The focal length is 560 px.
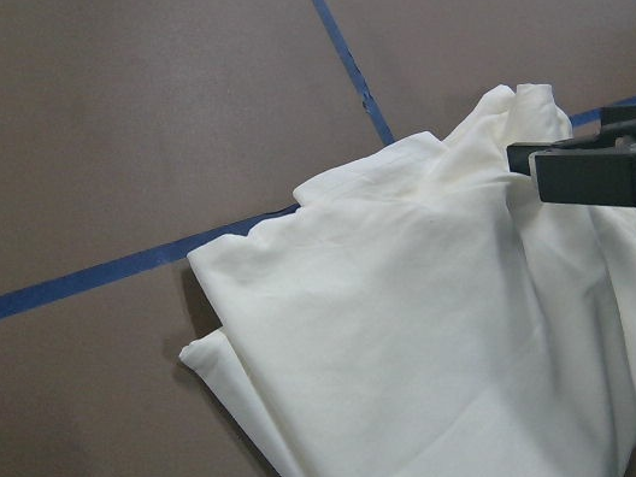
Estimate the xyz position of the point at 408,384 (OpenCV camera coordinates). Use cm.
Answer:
(4.9, 7.9, 30.0)

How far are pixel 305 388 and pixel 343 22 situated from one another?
0.251 m

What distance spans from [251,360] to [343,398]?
0.168ft

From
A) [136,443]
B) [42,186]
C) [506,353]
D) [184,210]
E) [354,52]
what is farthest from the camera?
[354,52]

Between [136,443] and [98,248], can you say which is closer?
[136,443]

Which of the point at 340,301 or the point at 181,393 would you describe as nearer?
the point at 181,393

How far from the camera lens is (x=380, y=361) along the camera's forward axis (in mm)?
297

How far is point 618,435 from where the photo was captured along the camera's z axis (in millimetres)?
339

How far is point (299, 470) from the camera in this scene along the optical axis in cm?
26.9

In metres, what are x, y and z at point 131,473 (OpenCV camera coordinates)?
(-0.083, 0.105, 0.248)

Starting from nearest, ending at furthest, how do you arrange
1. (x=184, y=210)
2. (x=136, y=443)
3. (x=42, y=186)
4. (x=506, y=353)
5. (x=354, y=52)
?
(x=136, y=443) → (x=42, y=186) → (x=184, y=210) → (x=506, y=353) → (x=354, y=52)

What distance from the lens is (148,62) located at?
0.318 meters

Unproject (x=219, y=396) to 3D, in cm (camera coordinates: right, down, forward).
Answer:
(-4.8, 7.7, 27.2)

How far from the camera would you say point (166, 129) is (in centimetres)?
30.9

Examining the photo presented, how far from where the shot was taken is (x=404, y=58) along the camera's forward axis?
401 mm

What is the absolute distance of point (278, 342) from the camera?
28.1cm

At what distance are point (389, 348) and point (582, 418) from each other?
5.20 inches

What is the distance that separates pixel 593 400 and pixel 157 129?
0.299 meters

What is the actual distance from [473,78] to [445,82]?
0.029 meters

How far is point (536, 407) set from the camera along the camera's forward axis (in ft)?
1.061

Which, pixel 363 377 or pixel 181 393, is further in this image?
pixel 363 377

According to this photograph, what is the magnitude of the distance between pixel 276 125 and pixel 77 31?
0.118 m

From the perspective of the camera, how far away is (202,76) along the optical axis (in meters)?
0.330
